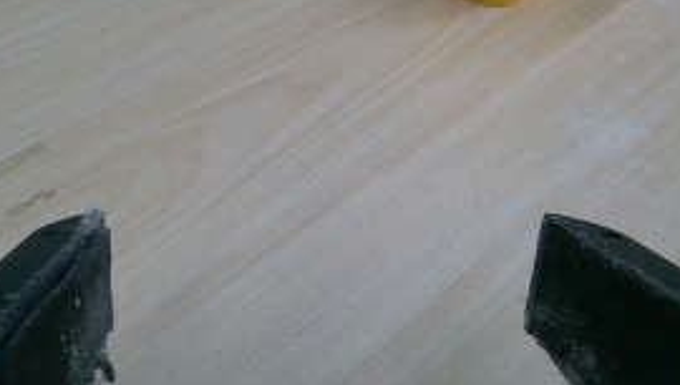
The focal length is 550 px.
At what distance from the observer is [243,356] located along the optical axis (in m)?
0.161

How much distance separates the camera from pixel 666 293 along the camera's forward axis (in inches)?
3.02

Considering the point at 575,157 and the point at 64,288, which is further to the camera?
the point at 575,157

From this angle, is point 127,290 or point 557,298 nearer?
point 557,298

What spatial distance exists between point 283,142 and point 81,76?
0.104 m

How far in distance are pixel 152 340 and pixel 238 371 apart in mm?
29

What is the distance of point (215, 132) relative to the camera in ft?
0.718

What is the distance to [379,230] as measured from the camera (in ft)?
0.627

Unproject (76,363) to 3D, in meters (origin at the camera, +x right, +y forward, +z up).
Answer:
(-0.040, 0.077, -0.026)

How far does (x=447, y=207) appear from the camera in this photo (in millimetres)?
197

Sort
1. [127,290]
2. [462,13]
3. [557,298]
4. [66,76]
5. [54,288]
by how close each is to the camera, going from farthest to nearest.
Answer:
[462,13] > [66,76] > [127,290] > [557,298] > [54,288]

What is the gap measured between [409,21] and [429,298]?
0.146 metres

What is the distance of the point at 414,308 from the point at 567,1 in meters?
0.183

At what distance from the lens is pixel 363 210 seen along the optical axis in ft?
0.643

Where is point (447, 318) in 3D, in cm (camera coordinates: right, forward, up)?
(3.2, 17.1, -3.9)

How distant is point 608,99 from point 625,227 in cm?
6.3

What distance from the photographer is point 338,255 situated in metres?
0.184

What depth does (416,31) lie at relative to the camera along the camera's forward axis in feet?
0.857

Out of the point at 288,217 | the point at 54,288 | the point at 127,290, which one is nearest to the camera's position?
the point at 54,288

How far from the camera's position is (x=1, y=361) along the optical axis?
58 millimetres

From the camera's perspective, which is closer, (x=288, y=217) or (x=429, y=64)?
(x=288, y=217)

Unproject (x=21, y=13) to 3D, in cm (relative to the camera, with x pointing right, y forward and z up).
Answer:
(-16.7, 27.1, 9.5)

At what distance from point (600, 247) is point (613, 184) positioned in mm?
130
